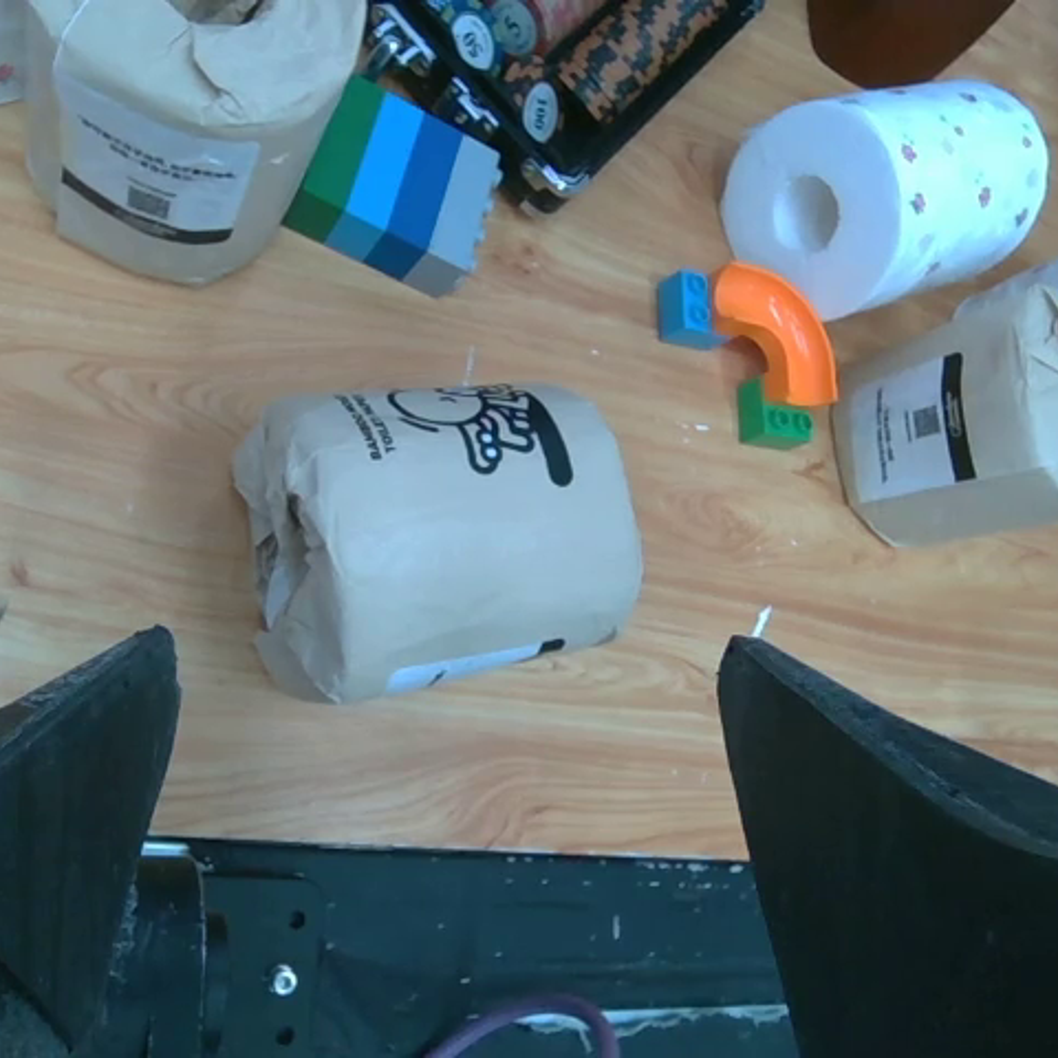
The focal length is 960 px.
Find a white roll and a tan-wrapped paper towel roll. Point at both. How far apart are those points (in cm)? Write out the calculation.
White roll: pixel (889, 181), depth ≈ 42.7 cm
Tan-wrapped paper towel roll: pixel (441, 508), depth ≈ 30.5 cm
Offset in the image plane ≈ 25.1 cm
Depth offset = 42.7 - 30.5 = 12.2 cm
Total distance = √(offset in the image plane² + depth offset²) = √(25.1² + 12.2²) = 27.9 cm
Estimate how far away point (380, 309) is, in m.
0.423
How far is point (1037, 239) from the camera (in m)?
0.642
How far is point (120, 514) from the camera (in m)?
0.362
